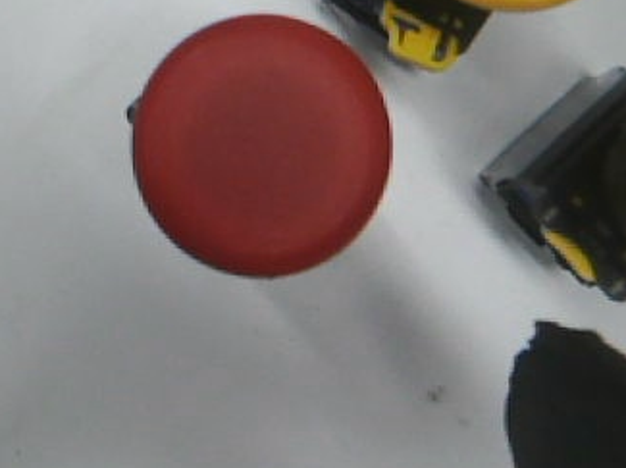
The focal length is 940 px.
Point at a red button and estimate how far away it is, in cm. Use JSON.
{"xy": [259, 120], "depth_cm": 13.6}
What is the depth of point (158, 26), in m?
0.210
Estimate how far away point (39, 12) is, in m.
0.209
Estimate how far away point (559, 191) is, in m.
0.176
